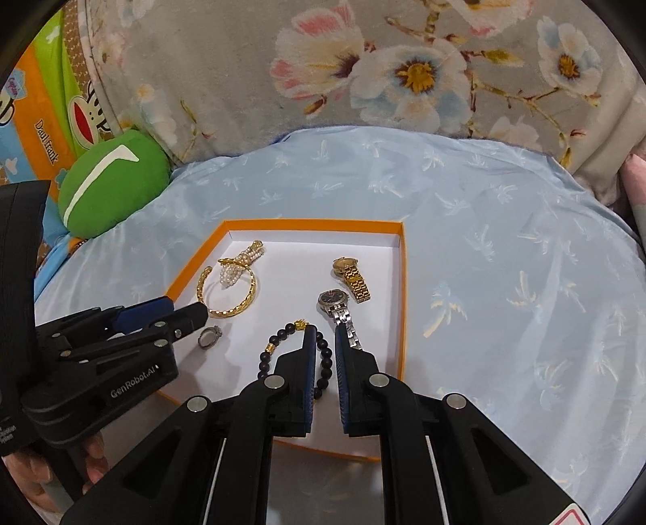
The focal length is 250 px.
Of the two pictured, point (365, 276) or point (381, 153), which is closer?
point (365, 276)

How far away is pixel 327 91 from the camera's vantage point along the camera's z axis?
0.370 meters

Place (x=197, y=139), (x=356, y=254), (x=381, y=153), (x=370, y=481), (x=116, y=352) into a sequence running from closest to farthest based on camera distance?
(x=116, y=352), (x=370, y=481), (x=356, y=254), (x=381, y=153), (x=197, y=139)

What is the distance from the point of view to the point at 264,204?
0.358 meters

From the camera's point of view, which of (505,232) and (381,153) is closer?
(505,232)

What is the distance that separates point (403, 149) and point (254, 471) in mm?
418

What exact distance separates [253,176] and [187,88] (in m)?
0.282

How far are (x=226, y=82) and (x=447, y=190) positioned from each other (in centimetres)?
45.4

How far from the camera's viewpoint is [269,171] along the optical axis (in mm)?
415

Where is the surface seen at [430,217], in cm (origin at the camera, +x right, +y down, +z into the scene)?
(12.9, -6.7, 28.0)

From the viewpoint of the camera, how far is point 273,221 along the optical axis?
0.269 m

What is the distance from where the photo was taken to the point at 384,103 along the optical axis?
0.366m

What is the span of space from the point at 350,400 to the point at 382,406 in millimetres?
10

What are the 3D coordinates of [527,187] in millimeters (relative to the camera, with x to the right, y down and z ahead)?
(304, -126, 266)

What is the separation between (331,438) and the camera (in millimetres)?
132

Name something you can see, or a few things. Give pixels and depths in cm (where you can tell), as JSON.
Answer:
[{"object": "silver ring", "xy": [209, 337]}, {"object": "gold bangle", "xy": [228, 289]}, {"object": "green cushion", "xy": [111, 184]}, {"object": "orange-rimmed white tray", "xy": [315, 224], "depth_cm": 25.9}, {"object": "gold watch", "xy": [351, 275], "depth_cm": 21.8}, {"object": "silver watch", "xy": [337, 307], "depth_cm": 19.8}]

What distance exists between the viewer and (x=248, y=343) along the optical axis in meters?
0.192

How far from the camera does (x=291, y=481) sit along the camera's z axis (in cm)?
11.2
